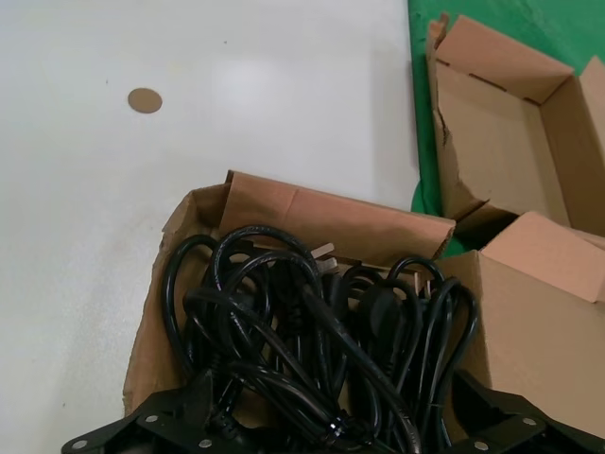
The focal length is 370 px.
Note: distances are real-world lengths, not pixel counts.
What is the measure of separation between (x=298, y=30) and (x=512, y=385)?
15.23 inches

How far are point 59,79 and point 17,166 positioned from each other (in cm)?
8.3

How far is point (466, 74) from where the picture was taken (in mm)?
455

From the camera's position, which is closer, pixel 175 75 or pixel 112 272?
pixel 112 272

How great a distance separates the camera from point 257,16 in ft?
1.28

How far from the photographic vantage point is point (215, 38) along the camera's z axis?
358 millimetres

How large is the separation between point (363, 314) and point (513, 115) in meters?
0.37

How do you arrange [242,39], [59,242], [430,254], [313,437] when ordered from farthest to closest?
1. [242,39]
2. [430,254]
3. [59,242]
4. [313,437]

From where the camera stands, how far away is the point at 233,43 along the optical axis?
0.36 m

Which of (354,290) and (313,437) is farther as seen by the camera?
(354,290)

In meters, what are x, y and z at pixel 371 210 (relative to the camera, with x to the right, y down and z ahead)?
(0.048, -0.013, 0.263)

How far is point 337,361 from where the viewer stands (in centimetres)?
22.3

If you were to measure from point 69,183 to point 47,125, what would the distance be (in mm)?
52

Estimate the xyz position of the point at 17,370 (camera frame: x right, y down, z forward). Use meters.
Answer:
(-0.161, 0.079, 0.206)

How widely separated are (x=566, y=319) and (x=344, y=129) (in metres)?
0.27

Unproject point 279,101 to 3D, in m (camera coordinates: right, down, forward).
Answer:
(-0.024, -0.121, 0.350)

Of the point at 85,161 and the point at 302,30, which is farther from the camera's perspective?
the point at 302,30

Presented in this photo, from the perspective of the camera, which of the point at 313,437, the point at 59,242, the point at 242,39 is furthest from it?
the point at 242,39

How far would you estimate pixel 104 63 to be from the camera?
0.31 m

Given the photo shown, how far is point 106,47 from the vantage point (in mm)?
313

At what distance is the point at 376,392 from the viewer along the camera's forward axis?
20.8 cm

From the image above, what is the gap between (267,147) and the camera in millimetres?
324

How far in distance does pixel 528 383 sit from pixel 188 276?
255mm
